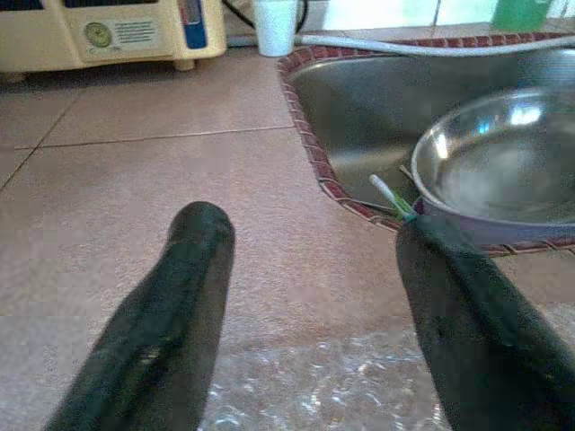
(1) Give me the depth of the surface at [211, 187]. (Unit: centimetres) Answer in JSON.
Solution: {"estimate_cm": 21.1}
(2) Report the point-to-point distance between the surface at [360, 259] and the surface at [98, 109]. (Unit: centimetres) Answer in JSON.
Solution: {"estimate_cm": 24.6}
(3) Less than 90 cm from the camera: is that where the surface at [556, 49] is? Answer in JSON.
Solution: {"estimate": true}
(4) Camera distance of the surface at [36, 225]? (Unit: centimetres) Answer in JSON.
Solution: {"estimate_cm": 18.7}
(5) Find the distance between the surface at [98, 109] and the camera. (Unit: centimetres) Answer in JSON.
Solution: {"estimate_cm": 28.9}
